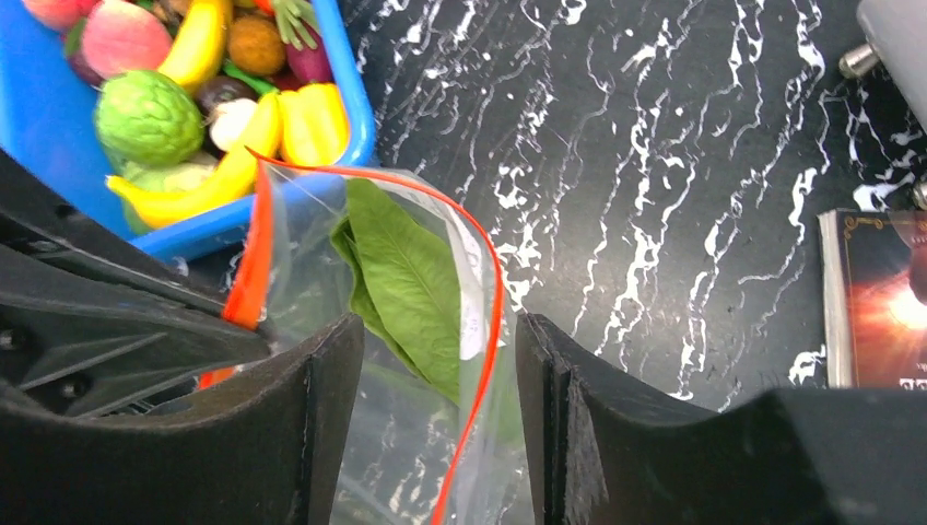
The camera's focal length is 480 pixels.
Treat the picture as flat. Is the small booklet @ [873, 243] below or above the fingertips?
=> above
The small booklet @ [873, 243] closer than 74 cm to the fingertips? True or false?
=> true
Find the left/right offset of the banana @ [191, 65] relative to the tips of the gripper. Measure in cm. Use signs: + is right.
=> -22.5
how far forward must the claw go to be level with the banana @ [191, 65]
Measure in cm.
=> 32.2
